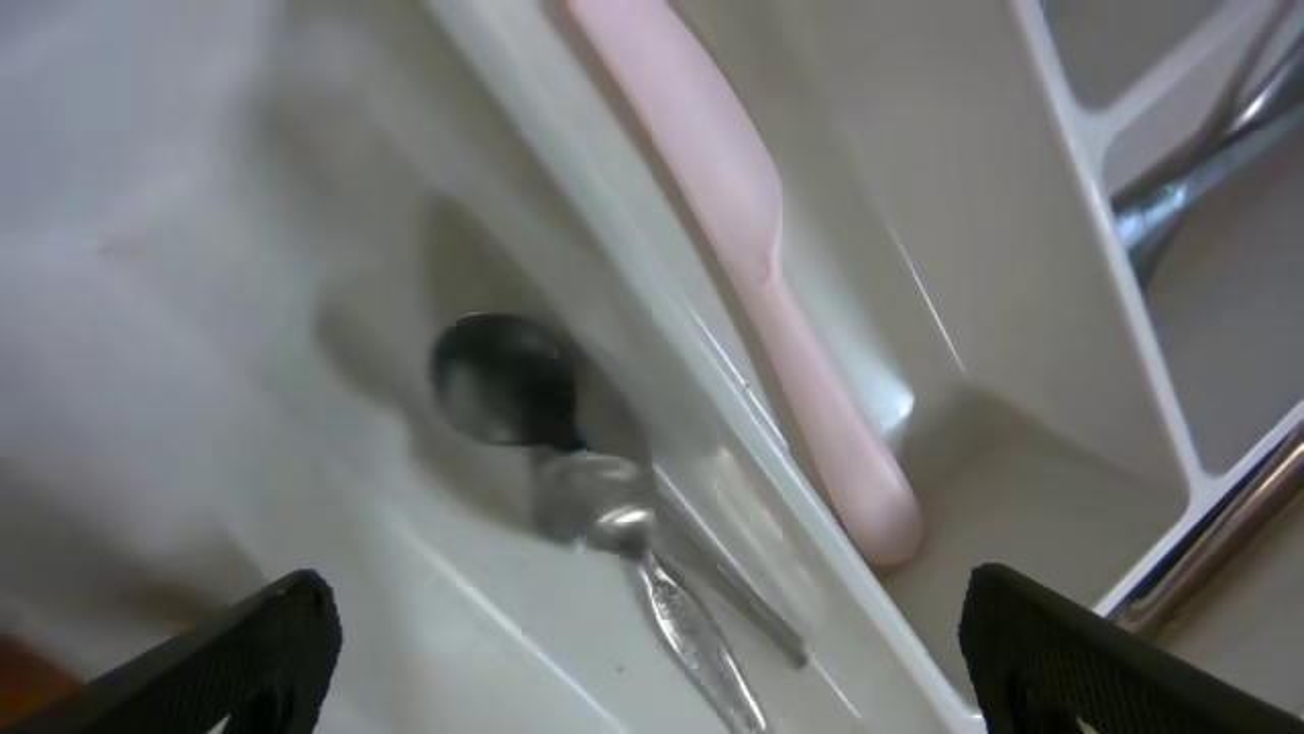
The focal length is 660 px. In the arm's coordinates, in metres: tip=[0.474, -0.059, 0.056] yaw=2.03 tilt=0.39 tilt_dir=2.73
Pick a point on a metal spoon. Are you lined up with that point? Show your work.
Metal spoon: pixel (500, 382)
Going straight down, the gripper lands at: (569, 462)
Gap right in the image ≈ -0.015 m
Gap up in the image ≈ 0.021 m
Image right, in the arm's axes = (cos(yaw), sin(yaw)) = (cos(2.03), sin(2.03)) = (-0.443, 0.896)
Image up, in the arm's axes = (-sin(yaw), cos(yaw)) = (-0.896, -0.443)
Move = gap right × image right + gap up × image up = -0.015 × (-0.443, 0.896) + 0.021 × (-0.896, -0.443) = (-0.012, -0.023) m
Goal = tip + move = (0.474, -0.059) + (-0.012, -0.023) = (0.462, -0.082) m
Distance to move = √((-0.012)² + (-0.023)²) = 0.026 m
Lined up (within 0.02 m)? 0.026 ≥ 0.02, so no
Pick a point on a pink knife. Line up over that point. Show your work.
Pink knife: pixel (765, 268)
Going straight down, the gripper lands at: (569, 462)
Gap right in the image ≈ 0.048 m
Gap up in the image ≈ 0.044 m
Image right, in the arm's axes = (cos(yaw), sin(yaw)) = (cos(2.03), sin(2.03)) = (-0.443, 0.896)
Image up, in the arm's axes = (-sin(yaw), cos(yaw)) = (-0.896, -0.443)
Move = gap right × image right + gap up × image up = 0.048 × (-0.443, 0.896) + 0.044 × (-0.896, -0.443) = (-0.061, 0.024) m
Goal = tip + move = (0.474, -0.059) + (-0.061, 0.024) = (0.413, -0.035) m
Distance to move = √((-0.061)² + 0.024²) = 0.066 m
Lined up before moving (within 0.02 m)? 0.066 ≥ 0.02, so no
